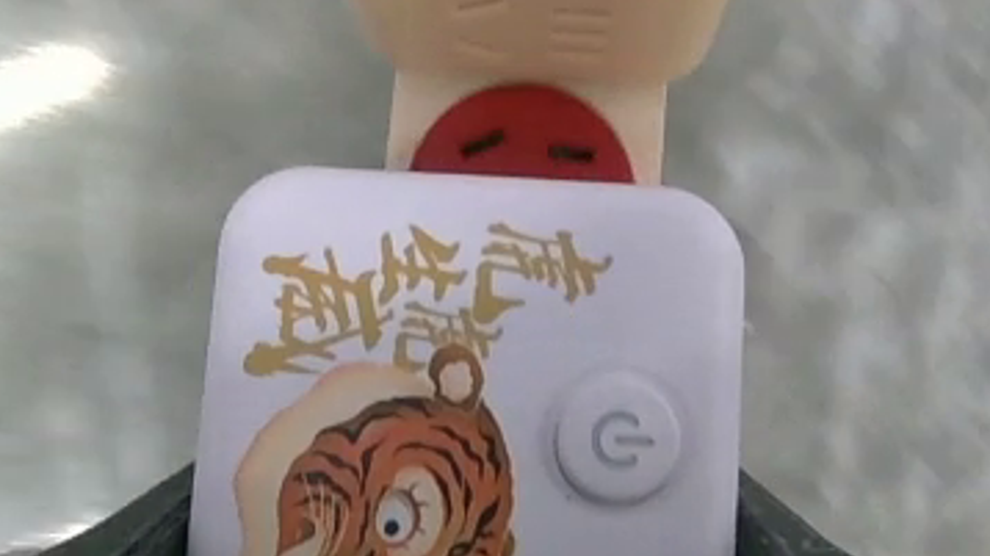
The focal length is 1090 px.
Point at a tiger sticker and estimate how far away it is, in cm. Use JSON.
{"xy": [374, 490], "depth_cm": 11.0}
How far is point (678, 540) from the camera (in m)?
0.110
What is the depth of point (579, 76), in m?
0.168
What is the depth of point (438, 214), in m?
0.115
